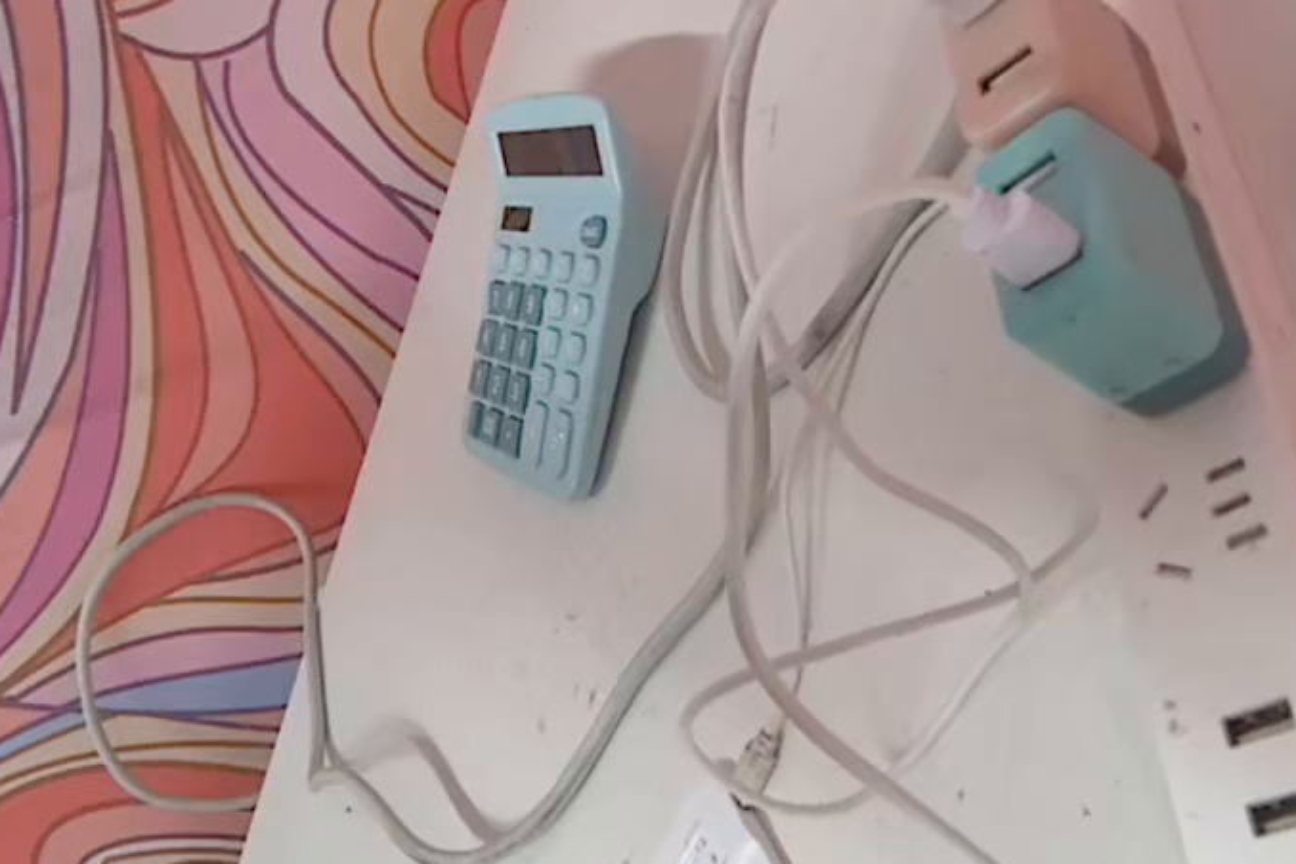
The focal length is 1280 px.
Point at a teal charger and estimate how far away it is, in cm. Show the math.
Position in the image: (1128, 316)
Edges: (997, 301), (1204, 227)
Apparent size = sqrt((1204 - 997)**2 + (301 - 227)**2) = 220 px
Physical size ~ 4.3 cm
Distance from the camera = focal length * physical size / apparent size = 1280 * 4.3 / 220 = 25.0 cm
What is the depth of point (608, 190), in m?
0.49
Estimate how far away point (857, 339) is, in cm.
38.6
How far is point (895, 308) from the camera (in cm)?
37.6
